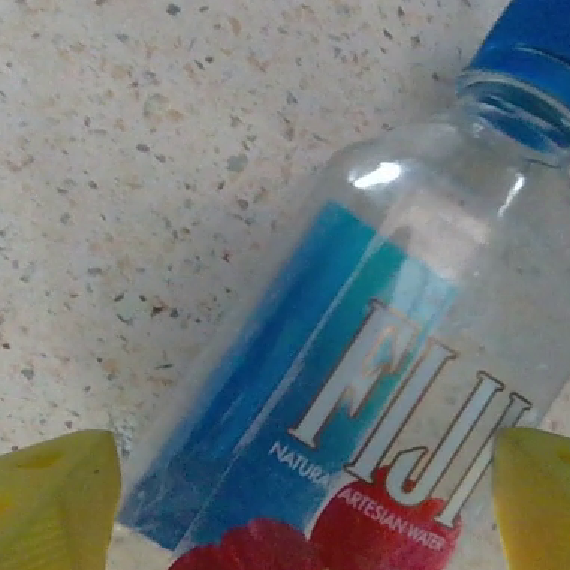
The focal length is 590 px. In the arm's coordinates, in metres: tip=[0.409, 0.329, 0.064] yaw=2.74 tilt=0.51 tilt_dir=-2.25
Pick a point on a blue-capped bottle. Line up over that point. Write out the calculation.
Blue-capped bottle: at (347, 412)
Where the gripper would land: (304, 459)
Gap right in the image ≈ 0.005 m
Gap up in the image ≈ 0.009 m
Image right, in the arm's axes = (cos(yaw), sin(yaw)) = (cos(2.74), sin(2.74)) = (-0.920, 0.391)
Image up, in the arm's axes = (-sin(yaw), cos(yaw)) = (-0.391, -0.920)
Move = gap right × image right + gap up × image up = 0.005 × (-0.920, 0.391) + 0.009 × (-0.391, -0.920) = (-0.008, -0.006) m
Goal = tip + move = (0.409, 0.329) + (-0.008, -0.006) = (0.401, 0.323) m
Length of the move = √((-0.008)² + (-0.006)²) = 0.010 m
Lined up before moving (within 0.02 m)? 0.010 < 0.02, so yes
